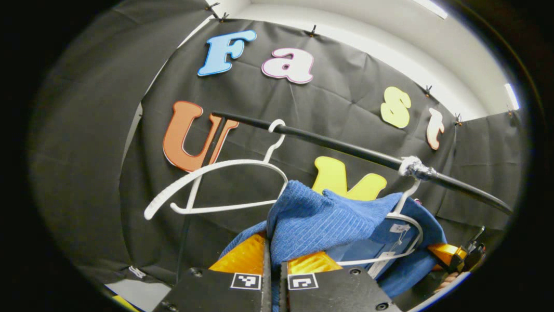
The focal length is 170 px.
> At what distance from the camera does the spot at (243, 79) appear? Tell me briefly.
It's about 57.8 cm away.
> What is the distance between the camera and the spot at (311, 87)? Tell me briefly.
Roughly 58.7 cm.
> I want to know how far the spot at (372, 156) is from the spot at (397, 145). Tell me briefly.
Approximately 58.7 cm.
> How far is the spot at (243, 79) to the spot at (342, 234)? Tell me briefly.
I get 65.0 cm.
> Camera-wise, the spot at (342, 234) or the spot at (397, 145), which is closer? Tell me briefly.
That's the spot at (342, 234).
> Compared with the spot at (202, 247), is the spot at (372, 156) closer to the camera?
yep
